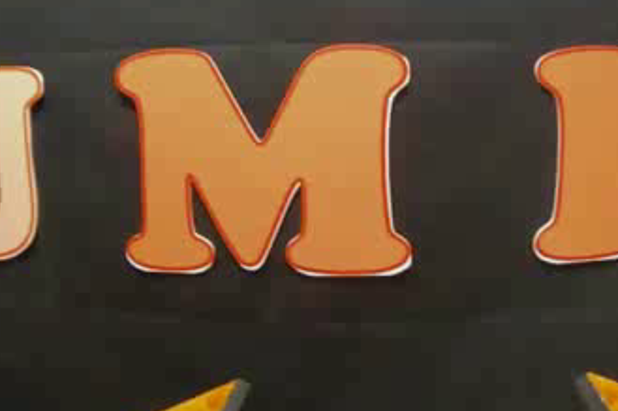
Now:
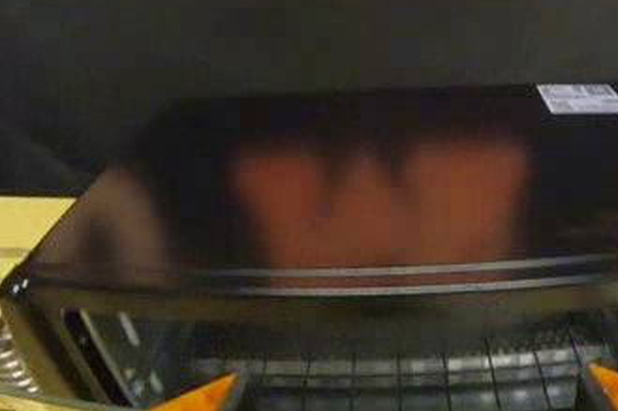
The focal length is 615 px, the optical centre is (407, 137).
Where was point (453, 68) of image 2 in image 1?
out of view
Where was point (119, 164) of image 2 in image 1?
out of view
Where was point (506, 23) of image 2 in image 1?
[393, 398]
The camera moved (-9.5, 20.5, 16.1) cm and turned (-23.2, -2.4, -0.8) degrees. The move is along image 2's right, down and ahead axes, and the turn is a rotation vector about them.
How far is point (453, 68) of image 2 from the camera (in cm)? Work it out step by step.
Match in image 1: out of view, so can't triangulate
Estimated depth ~ 66.5 cm
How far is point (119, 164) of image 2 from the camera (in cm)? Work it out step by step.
Match in image 1: out of view, so can't triangulate
Estimated depth ~ 27.1 cm
